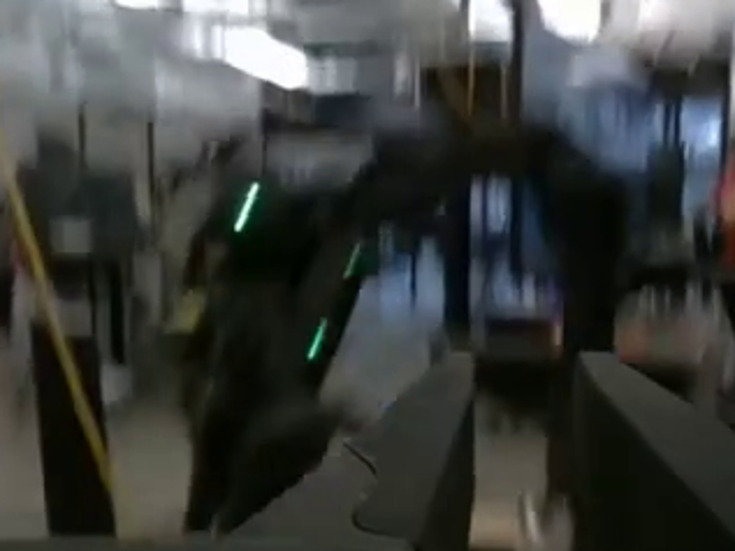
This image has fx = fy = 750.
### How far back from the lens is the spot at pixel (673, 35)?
~3.677 m

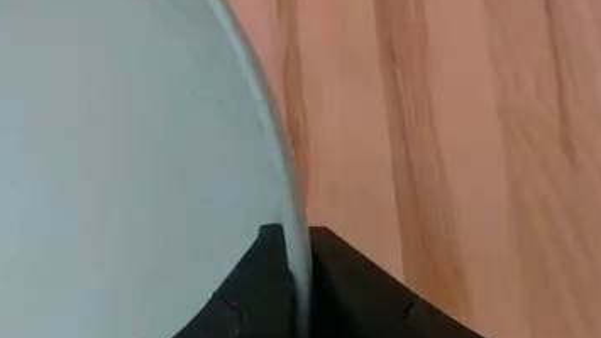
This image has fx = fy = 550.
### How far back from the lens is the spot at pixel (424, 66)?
~0.260 m

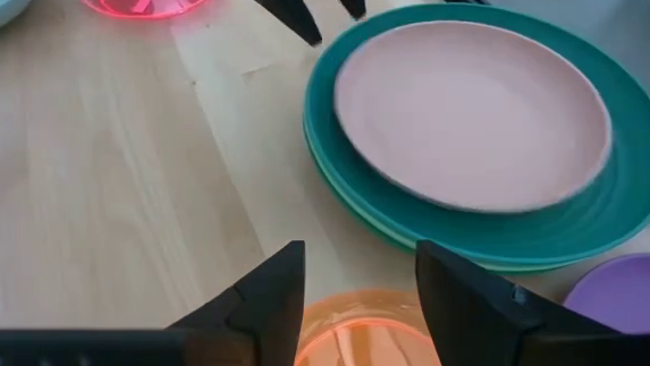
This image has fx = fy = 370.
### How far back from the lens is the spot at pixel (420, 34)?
~0.314 m

